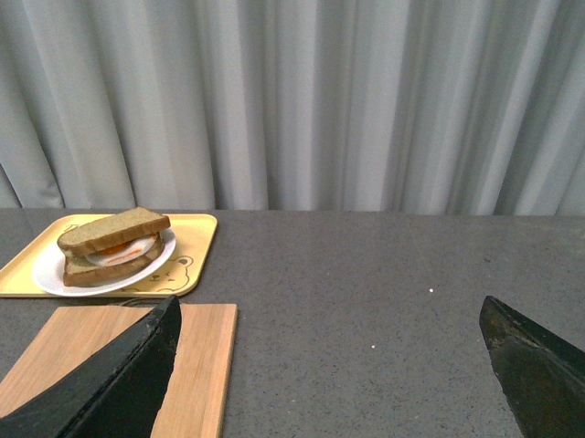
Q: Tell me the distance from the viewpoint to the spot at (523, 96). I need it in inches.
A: Close to 24.5 in.
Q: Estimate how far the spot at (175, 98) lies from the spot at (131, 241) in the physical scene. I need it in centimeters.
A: My estimate is 27.1 cm.
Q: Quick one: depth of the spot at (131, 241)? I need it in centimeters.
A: I'd say 53.0 cm.
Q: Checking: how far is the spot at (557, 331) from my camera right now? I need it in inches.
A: Roughly 18.1 in from the viewpoint.
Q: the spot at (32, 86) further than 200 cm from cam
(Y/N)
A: N
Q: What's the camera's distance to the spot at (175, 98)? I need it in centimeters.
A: The depth is 63.7 cm.
